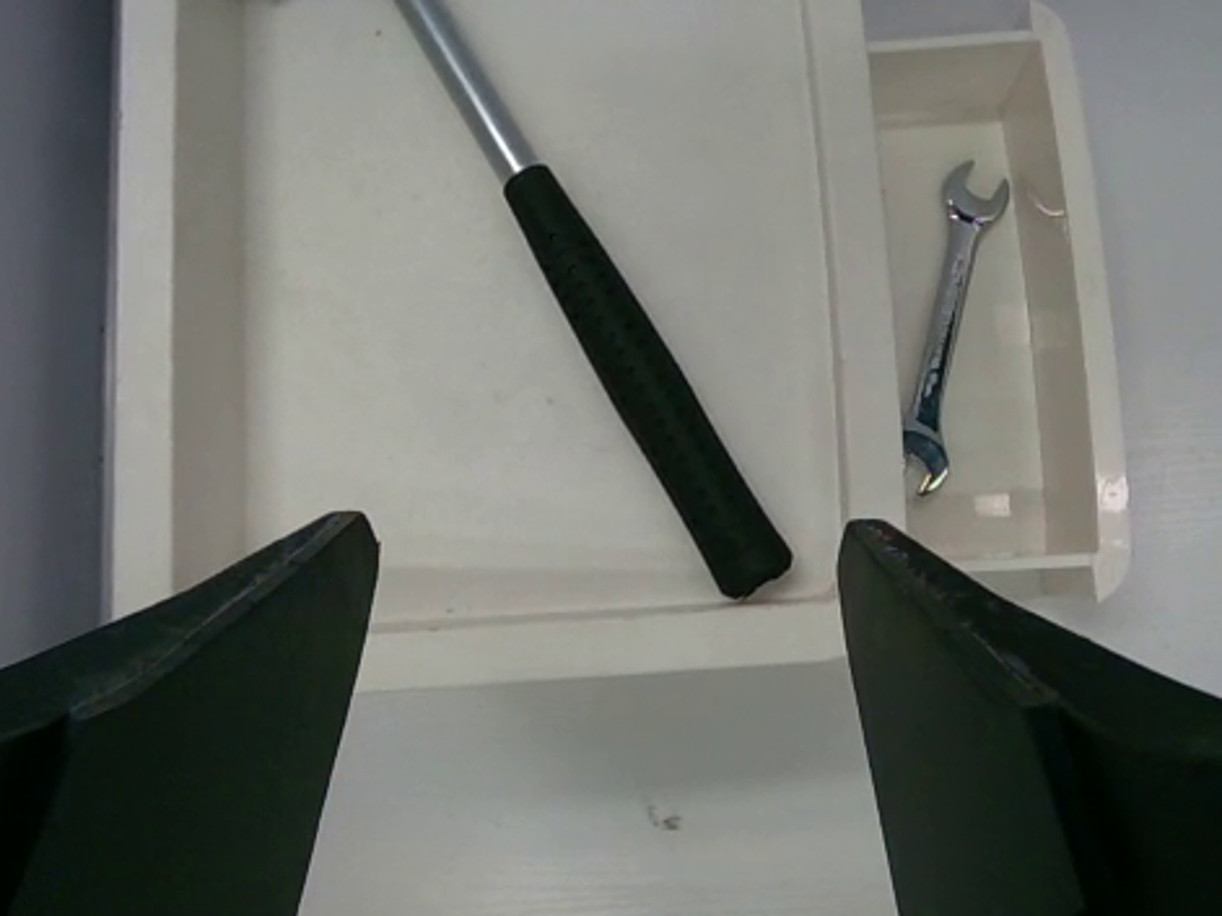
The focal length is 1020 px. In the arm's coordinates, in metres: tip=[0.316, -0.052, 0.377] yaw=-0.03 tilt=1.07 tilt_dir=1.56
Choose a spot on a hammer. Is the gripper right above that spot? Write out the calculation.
Hammer: at (600, 325)
Where the gripper would land: (642, 569)
Error right in the picture ≈ -0.010 m
Error up in the picture ≈ 0.062 m
Picture right, in the arm's axes = (cos(yaw), sin(yaw)) = (cos(-0.03), sin(-0.03)) = (1.000, -0.030)
Picture up, in the arm's axes = (-sin(yaw), cos(yaw)) = (0.030, 1.000)
Move = error right * picture right + error up * picture up = -0.010 * (1.000, -0.030) + 0.062 * (0.030, 1.000) = (-0.008, 0.062) m
New position = tip + move = (0.316, -0.052) + (-0.008, 0.062) = (0.308, 0.010) m
Distance to move = sqrt((-0.008)^2 + 0.062^2) = 0.063 m
Lined up (within 0.02 m)? 0.063 >= 0.02, so no
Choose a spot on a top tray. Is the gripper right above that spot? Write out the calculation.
Top tray: at (146, 304)
Where the gripper would land: (642, 569)
Error right in the picture ≈ -0.123 m
Error up in the picture ≈ 0.063 m
Picture right, in the arm's axes = (cos(yaw), sin(yaw)) = (cos(-0.03), sin(-0.03)) = (1.000, -0.030)
Picture up, in the arm's axes = (-sin(yaw), cos(yaw)) = (0.030, 1.000)
Move = error right * picture right + error up * picture up = -0.123 * (1.000, -0.030) + 0.063 * (0.030, 1.000) = (-0.121, 0.067) m
New position = tip + move = (0.316, -0.052) + (-0.121, 0.067) = (0.195, 0.015) m
Distance to move = sqrt((-0.121)^2 + 0.067^2) = 0.138 m
Lined up (within 0.02 m)? 0.138 >= 0.02, so no
